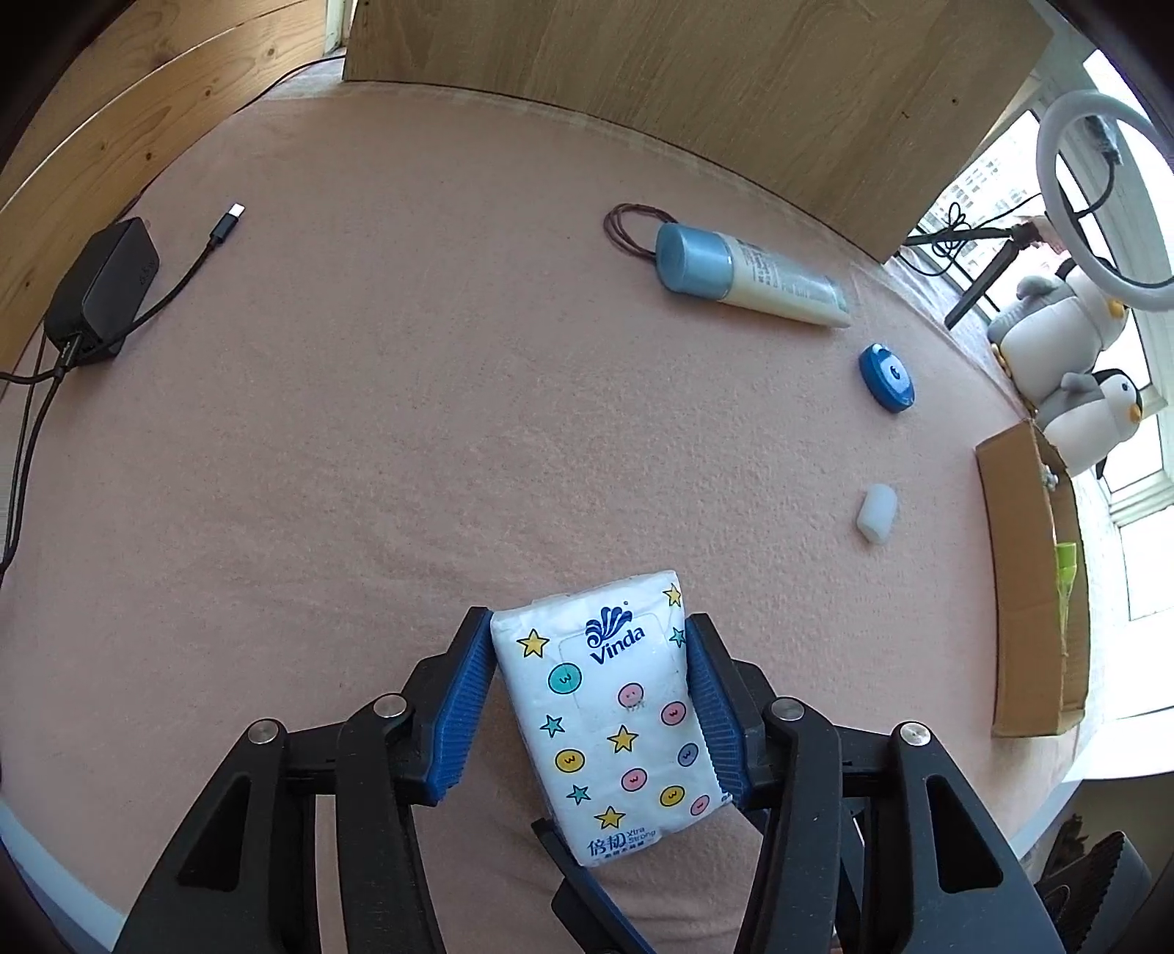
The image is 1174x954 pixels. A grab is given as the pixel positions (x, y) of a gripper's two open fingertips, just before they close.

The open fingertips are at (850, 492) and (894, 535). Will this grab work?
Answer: Yes

